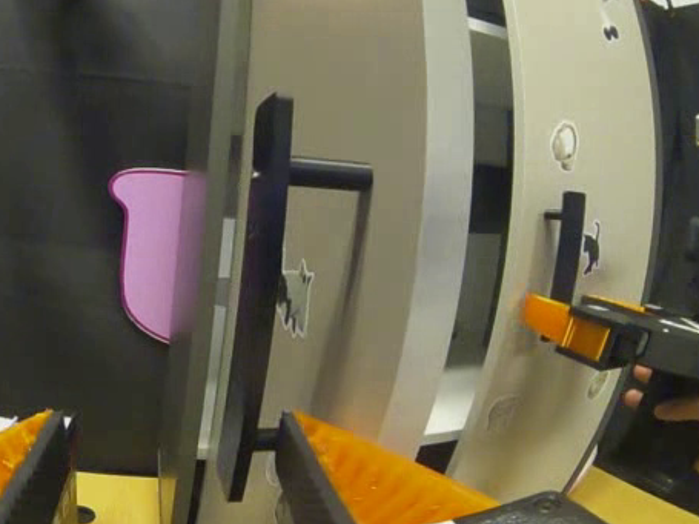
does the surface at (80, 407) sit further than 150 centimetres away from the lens no
